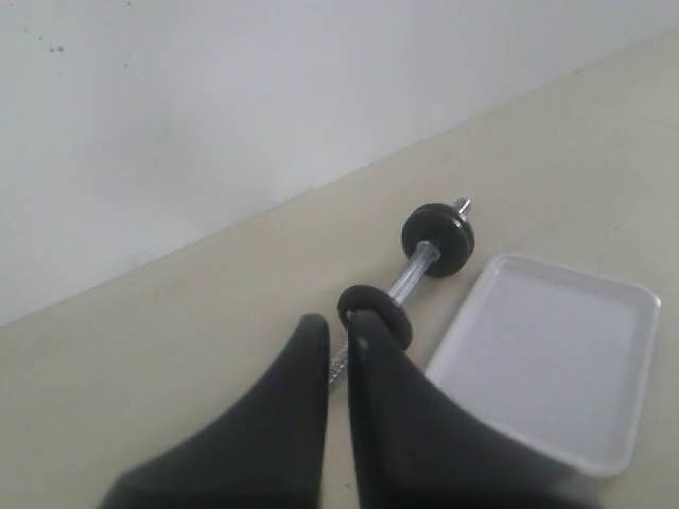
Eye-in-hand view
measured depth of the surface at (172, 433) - 0.540 m.
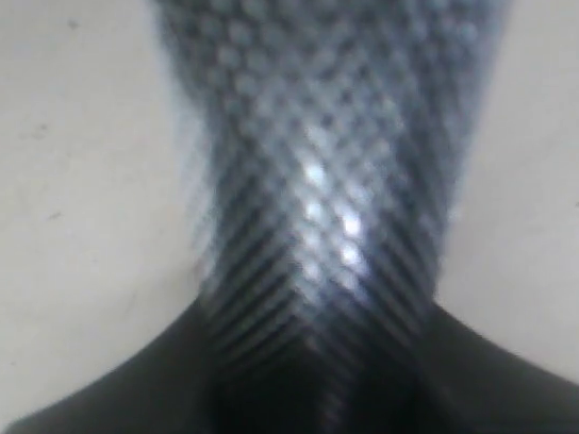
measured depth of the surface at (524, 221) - 0.100 m.
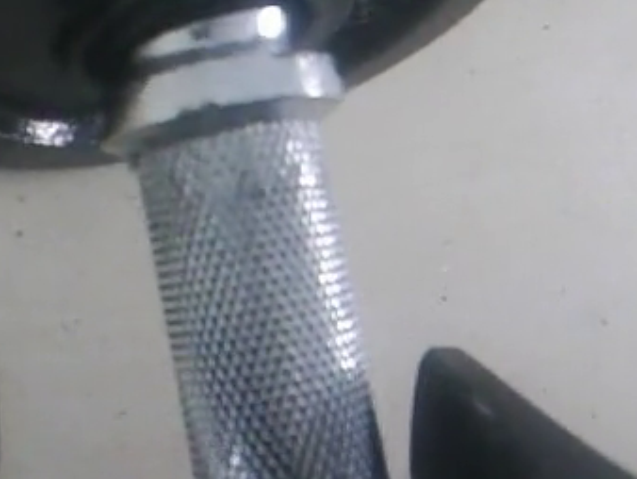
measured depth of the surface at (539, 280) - 0.213 m.
